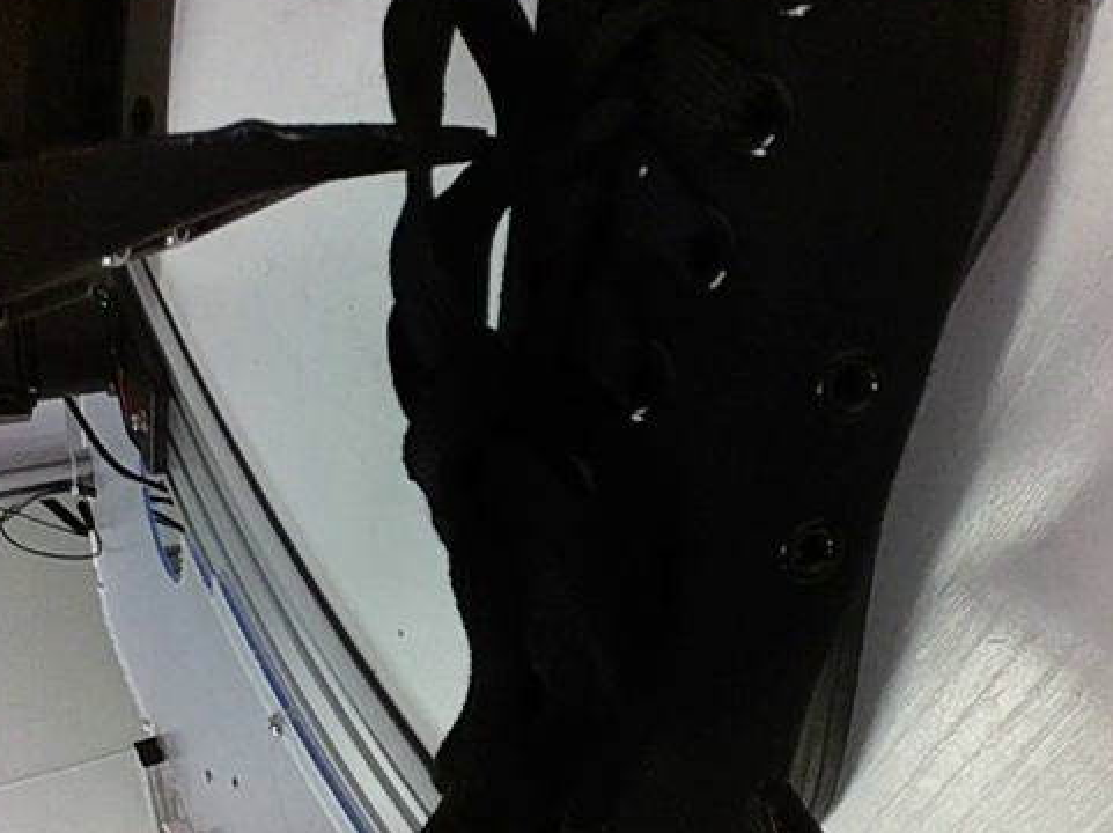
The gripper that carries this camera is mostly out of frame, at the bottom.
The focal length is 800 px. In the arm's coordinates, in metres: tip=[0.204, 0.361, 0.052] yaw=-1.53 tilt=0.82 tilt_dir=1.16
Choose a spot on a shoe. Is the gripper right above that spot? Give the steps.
Shoe: pixel (774, 98)
Where the gripper would land: (658, 798)
Gap right in the picture ≈ 0.013 m
Gap up in the picture ≈ 0.086 m
Picture right, in the arm's axes = (cos(yaw), sin(yaw)) = (cos(-1.53), sin(-1.53)) = (0.041, -0.999)
Picture up, in the arm's axes = (-sin(yaw), cos(yaw)) = (0.999, 0.041)
Move = gap right · picture right + gap up · picture up = 0.013 · (0.041, -0.999) + 0.086 · (0.999, 0.041) = (0.086, -0.009) m
Target = tip + move = (0.204, 0.361) + (0.086, -0.009) = (0.290, 0.352) m
Length of the move = √(0.086² + (-0.009)²) = 0.086 m
Lined up (within 0.02 m)? 0.086 ≥ 0.02, so no
